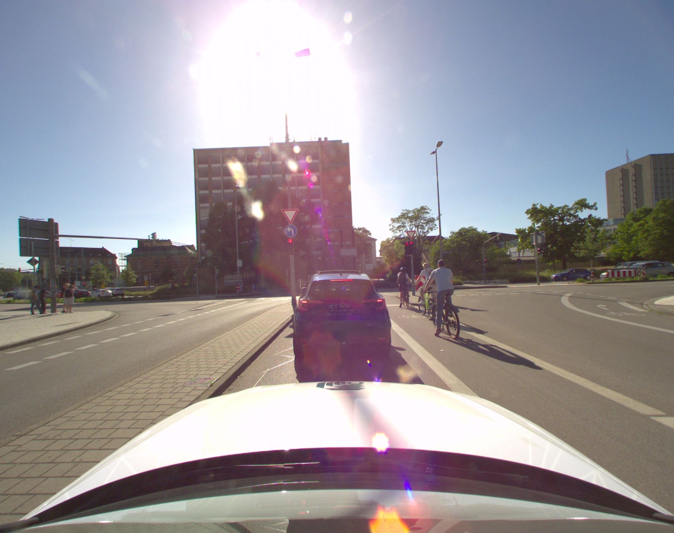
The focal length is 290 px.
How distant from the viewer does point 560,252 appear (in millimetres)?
42486

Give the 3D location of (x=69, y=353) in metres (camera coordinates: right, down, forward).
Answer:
(-6.00, 1.93, 6.44)

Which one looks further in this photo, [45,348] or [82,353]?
[45,348]

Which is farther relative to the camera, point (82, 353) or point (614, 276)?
point (614, 276)

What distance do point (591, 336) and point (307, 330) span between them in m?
6.47

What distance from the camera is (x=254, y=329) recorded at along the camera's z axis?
7.60 meters

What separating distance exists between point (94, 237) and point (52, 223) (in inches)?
105

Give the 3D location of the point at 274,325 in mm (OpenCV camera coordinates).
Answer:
(-1752, 1628, 8017)

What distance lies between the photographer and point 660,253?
153 feet

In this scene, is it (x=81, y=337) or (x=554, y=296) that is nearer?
(x=81, y=337)

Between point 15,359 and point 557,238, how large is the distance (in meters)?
56.4

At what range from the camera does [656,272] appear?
25391 mm

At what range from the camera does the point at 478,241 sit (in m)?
41.3

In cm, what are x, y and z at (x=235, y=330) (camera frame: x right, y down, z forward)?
(-264, 164, 747)

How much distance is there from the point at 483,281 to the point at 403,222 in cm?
3181

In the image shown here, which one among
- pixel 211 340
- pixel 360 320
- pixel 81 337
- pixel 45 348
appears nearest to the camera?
pixel 360 320

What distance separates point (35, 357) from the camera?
645 centimetres

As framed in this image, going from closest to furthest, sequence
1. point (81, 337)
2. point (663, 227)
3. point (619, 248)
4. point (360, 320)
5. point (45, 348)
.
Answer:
point (360, 320), point (45, 348), point (81, 337), point (619, 248), point (663, 227)

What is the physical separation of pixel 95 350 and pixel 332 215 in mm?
75382

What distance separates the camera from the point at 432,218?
2728 inches

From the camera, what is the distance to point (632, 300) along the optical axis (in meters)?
12.0

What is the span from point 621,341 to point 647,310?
5.95 meters

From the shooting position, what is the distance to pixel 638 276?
76.3ft
